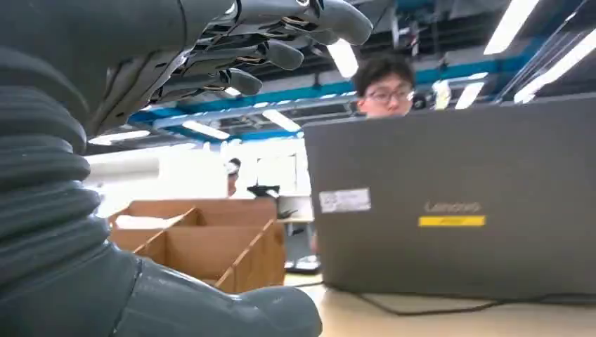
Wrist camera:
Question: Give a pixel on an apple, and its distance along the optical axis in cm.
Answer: not in frame

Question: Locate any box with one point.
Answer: (211, 242)

